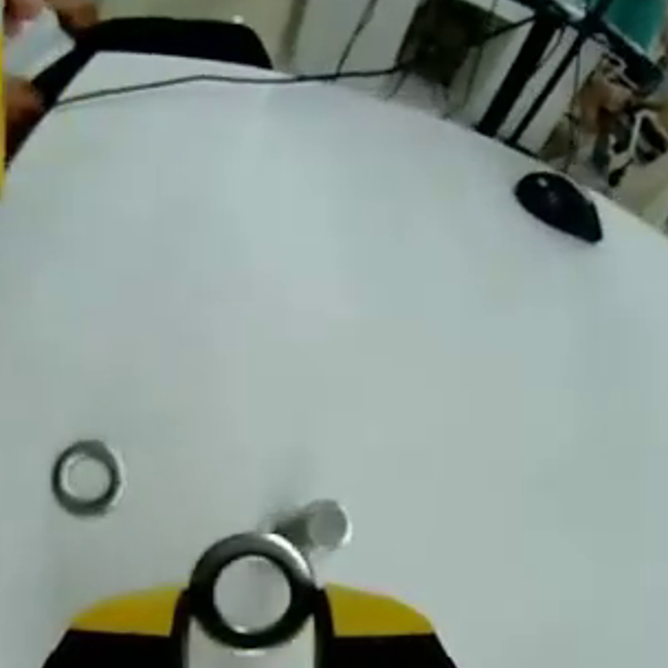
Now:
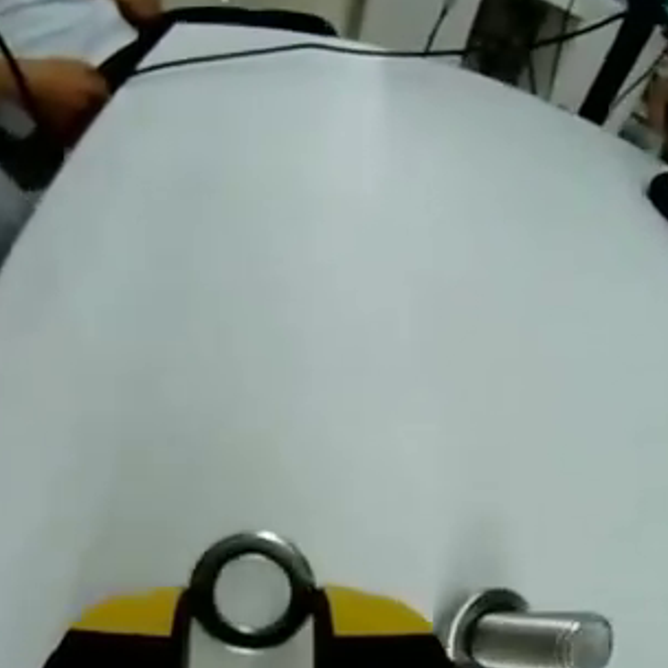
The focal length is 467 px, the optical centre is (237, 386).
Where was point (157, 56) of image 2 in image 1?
[79, 85]
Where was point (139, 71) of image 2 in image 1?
[63, 101]
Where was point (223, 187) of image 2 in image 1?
[118, 208]
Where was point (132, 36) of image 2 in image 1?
[69, 46]
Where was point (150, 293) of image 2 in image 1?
[57, 292]
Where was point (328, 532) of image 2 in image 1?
[178, 465]
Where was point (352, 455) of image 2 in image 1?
[198, 410]
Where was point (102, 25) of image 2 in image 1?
[40, 37]
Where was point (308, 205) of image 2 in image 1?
[183, 221]
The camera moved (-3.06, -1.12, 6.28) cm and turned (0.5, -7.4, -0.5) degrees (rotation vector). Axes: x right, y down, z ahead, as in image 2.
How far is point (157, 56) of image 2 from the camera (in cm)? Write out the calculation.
Match in image 1: (79, 85)
Lens distortion: too large to triangulate
Estimated depth: about 28.2 cm
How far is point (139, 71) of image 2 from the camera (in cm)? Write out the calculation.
Match in image 1: (63, 101)
Lens distortion: too large to triangulate
Estimated depth: about 26.7 cm
